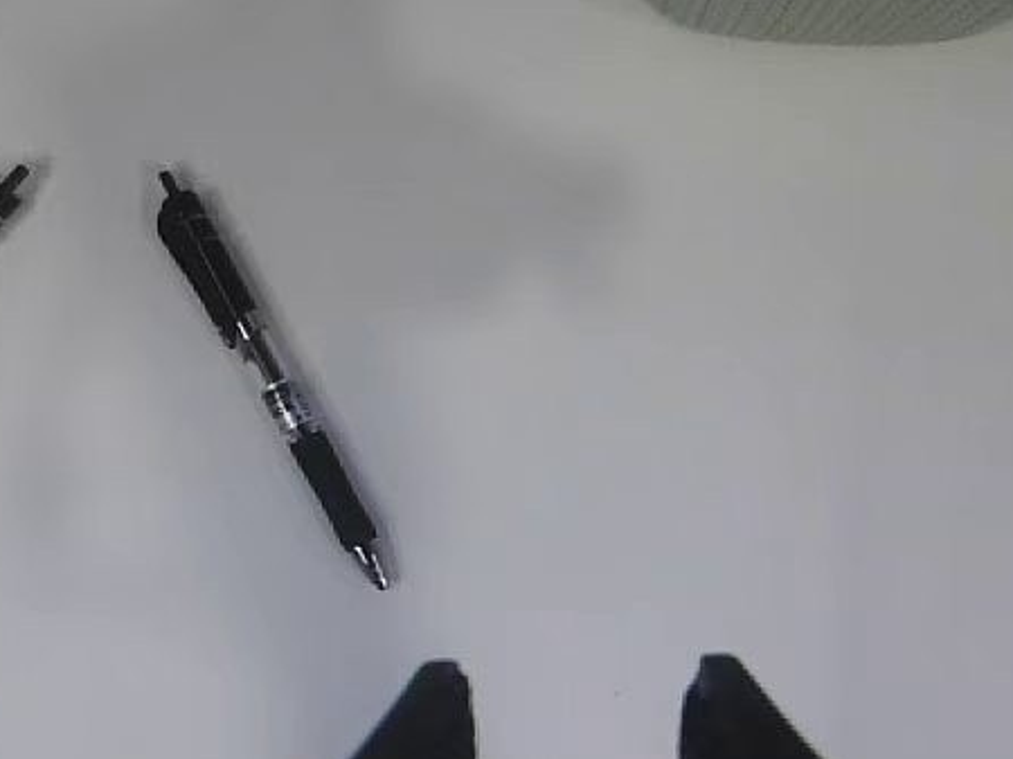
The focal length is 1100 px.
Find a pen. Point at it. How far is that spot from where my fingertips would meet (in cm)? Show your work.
Where the fingertips would meet: pixel (571, 691), depth ≈ 12.1 cm
Pen: pixel (185, 226), depth ≈ 34.3 cm
Ahead = object depth - fingertip depth = 34.3 - 12.1 = 22.2 cm
Right of the fingertips ≈ -12.1 cm
Down from the fingertips ≈ -9.7 cm
Total distance = sqrt(ahead^2 + right^2 + down^2) = sqrt(22.2^2 + (-12.1)^2 + (-9.7)^2) = 27.1 cm
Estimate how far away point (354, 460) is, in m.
0.35
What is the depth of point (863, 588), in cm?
36.0
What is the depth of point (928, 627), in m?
0.36
